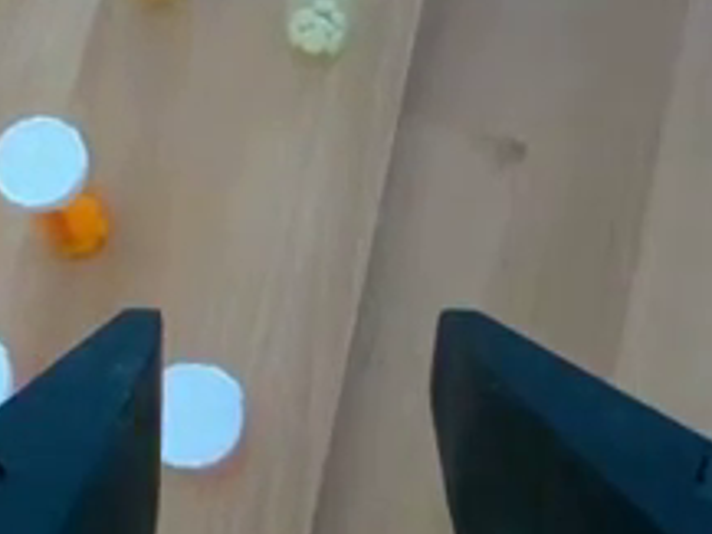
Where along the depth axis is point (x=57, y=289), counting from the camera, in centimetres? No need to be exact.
The depth is 34 centimetres.
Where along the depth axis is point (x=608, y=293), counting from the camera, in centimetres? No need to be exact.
The depth is 40 centimetres.
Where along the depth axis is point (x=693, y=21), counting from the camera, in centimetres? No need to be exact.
The depth is 43 centimetres.
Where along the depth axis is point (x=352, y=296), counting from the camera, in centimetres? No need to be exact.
The depth is 34 centimetres.
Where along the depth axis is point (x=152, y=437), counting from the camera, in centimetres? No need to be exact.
The depth is 10 centimetres.
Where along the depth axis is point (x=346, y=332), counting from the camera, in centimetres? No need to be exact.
The depth is 34 centimetres.
